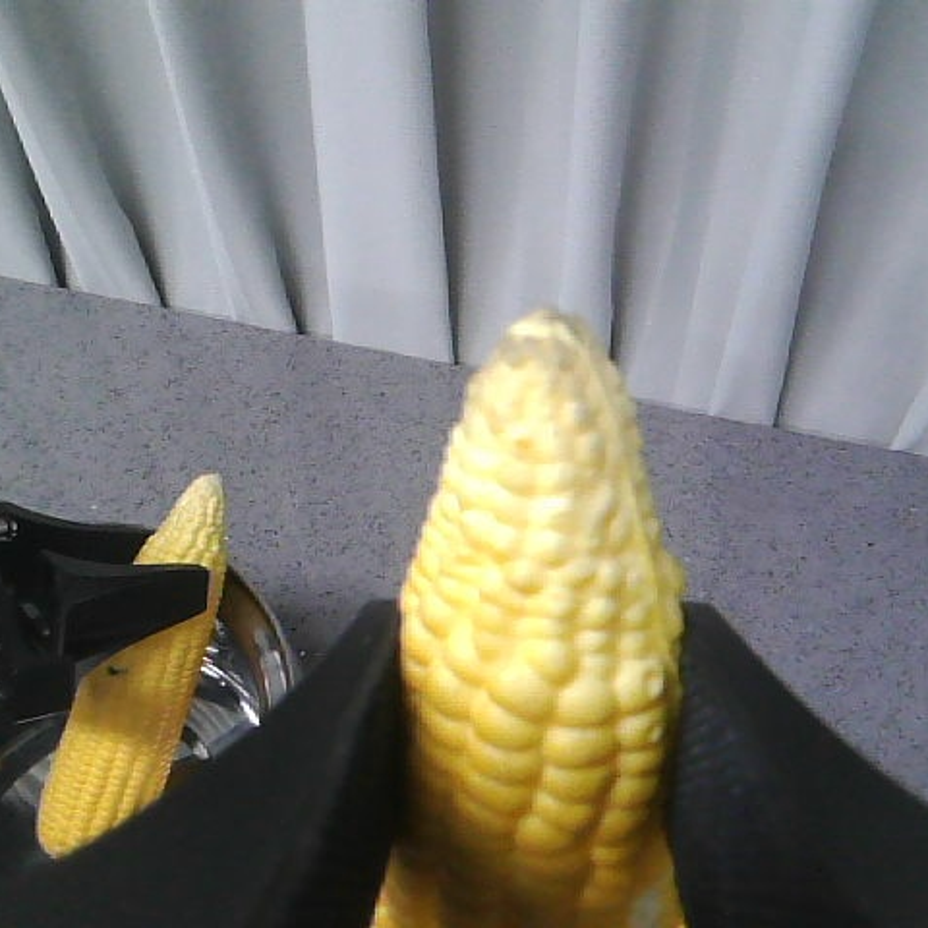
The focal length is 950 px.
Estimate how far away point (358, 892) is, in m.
0.091
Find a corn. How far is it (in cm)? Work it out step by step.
Pixel: (540, 594)
Opposite edges: (402, 617), (678, 622)
Apparent size = √((678 - 402)² + (622 - 617)²) = 276 px
True size ≈ 3.1 cm
Distance = focal length × true size / apparent size = 950 × 3.1 / 276 = 10.7 cm
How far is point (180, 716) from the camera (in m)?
0.439
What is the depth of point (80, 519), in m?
0.637
